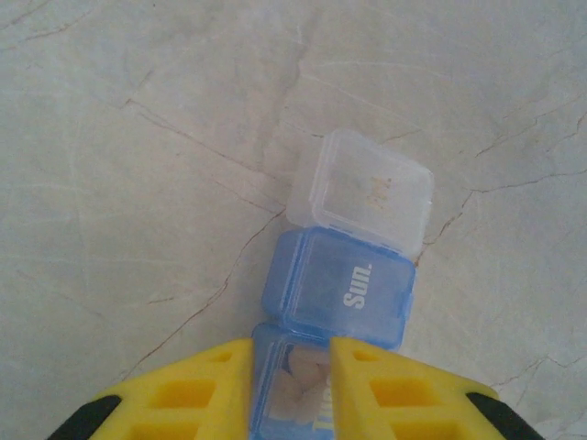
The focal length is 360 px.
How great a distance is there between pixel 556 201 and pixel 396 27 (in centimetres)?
11.8

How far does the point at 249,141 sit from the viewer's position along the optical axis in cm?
11.3

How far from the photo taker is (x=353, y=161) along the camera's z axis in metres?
0.106

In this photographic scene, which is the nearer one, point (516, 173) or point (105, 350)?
point (105, 350)

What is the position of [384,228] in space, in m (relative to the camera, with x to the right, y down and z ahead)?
(0.029, 0.002, 0.107)

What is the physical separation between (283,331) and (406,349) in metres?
0.063

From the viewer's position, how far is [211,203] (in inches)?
4.21

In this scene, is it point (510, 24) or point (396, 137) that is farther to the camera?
point (510, 24)

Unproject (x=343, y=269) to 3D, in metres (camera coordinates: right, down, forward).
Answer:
(0.015, 0.013, 0.098)

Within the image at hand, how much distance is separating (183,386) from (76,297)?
42mm

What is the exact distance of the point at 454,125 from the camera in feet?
0.498

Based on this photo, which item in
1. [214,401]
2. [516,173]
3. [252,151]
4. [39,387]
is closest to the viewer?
[214,401]

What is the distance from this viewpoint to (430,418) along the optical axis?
5.5cm

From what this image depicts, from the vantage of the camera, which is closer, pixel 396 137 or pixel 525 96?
pixel 396 137

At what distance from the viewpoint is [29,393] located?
0.086 m

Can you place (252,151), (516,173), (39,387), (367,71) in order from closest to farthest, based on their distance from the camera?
(39,387) → (252,151) → (367,71) → (516,173)

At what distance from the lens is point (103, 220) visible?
3.73 inches

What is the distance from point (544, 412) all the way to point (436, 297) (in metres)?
0.084

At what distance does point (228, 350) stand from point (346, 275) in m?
0.037

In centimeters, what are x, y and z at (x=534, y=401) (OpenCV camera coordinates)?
(11.0, 8.1, 16.0)

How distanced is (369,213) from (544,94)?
0.143 m

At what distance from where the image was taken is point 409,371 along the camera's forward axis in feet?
0.226

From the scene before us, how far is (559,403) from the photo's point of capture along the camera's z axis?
0.547 ft
